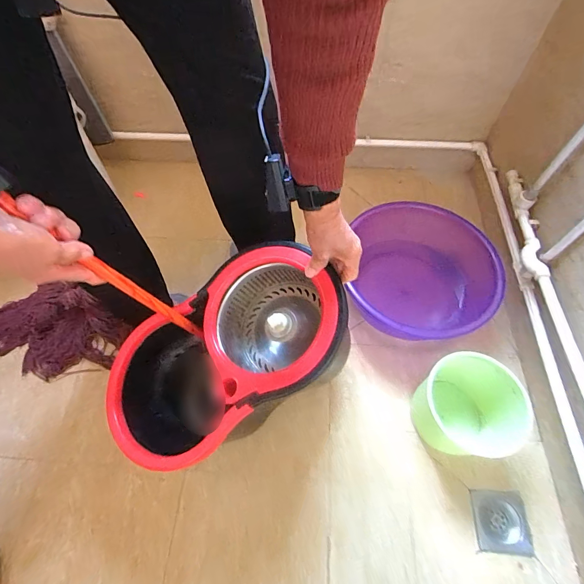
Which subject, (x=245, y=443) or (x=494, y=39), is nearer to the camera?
(x=245, y=443)

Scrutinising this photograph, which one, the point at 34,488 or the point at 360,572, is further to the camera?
the point at 34,488

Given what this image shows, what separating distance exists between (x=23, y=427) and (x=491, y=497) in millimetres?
973

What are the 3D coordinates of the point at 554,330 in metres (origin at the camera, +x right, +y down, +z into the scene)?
(0.507, 0.075, 0.658)

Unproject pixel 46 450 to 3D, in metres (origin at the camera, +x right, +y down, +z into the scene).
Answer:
(-0.513, 0.331, 0.710)

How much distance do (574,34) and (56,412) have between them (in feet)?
4.43

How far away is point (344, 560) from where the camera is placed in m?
0.61

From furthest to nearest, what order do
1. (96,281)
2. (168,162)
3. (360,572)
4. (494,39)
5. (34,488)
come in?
(168,162), (494,39), (34,488), (360,572), (96,281)

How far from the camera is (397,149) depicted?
1.13m

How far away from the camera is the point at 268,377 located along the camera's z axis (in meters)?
0.50

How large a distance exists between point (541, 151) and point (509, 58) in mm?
247

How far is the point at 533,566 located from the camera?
59.0 centimetres

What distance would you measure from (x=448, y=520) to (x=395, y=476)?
0.11m

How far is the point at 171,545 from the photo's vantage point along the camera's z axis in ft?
2.05

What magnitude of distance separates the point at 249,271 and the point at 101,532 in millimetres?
565

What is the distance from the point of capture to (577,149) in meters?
0.67

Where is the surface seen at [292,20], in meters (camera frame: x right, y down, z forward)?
(0.001, -0.216, 0.270)

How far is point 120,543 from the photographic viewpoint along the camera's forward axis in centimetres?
62.7

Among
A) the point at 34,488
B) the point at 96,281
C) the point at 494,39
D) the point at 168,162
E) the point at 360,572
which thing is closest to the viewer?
the point at 96,281

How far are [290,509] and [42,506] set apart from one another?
477 millimetres

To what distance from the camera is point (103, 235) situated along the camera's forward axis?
546 millimetres

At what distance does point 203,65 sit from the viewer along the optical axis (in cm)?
50.1

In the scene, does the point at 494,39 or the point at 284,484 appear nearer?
the point at 284,484
